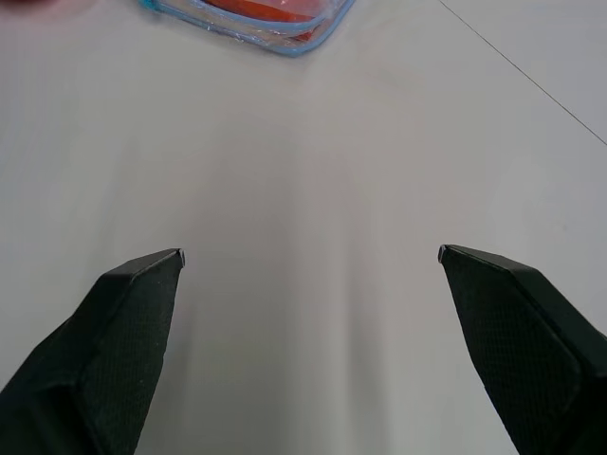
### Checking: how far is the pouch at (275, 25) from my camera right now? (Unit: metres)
0.257 m

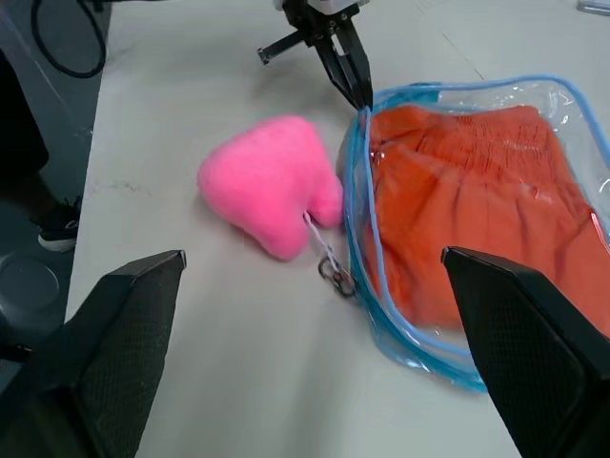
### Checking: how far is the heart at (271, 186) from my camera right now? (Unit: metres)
0.236 m

